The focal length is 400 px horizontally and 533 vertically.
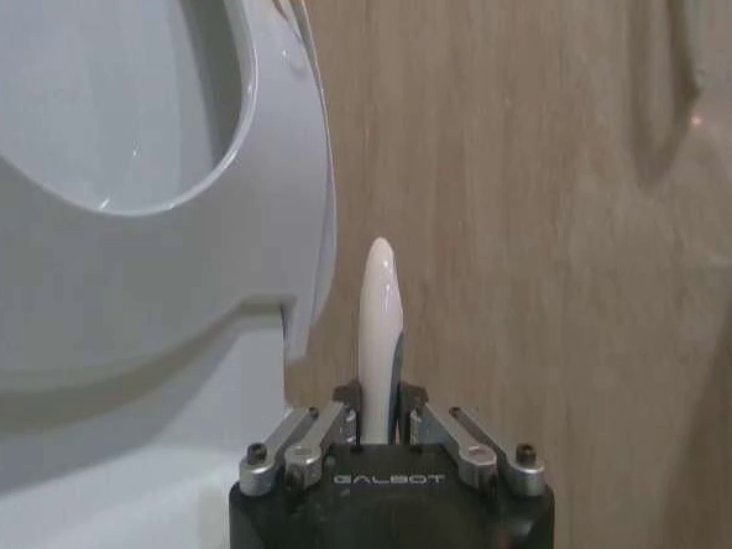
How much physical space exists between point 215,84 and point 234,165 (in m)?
0.081

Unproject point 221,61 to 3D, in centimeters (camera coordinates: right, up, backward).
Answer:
(-11.9, 13.2, -32.7)

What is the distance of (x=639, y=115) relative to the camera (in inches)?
20.06

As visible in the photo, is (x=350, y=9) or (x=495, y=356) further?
(x=350, y=9)

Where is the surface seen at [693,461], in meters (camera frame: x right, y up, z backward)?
(0.388, -0.167, -0.474)

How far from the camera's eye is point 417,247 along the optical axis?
0.658m

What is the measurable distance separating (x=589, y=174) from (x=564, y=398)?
0.752ft

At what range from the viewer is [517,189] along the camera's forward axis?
0.582 m

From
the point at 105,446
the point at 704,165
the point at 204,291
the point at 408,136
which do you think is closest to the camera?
the point at 105,446

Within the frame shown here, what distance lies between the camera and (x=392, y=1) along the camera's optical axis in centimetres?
69.7

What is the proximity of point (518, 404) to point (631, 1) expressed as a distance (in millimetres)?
430

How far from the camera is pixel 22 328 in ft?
0.614

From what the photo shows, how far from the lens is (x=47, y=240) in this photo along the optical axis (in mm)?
187

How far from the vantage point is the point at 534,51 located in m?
0.578

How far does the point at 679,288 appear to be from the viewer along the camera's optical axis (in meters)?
0.484

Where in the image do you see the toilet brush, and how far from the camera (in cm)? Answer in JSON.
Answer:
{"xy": [380, 329], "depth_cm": 18.4}

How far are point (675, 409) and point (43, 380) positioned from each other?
0.614 m

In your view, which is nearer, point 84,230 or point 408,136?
point 84,230
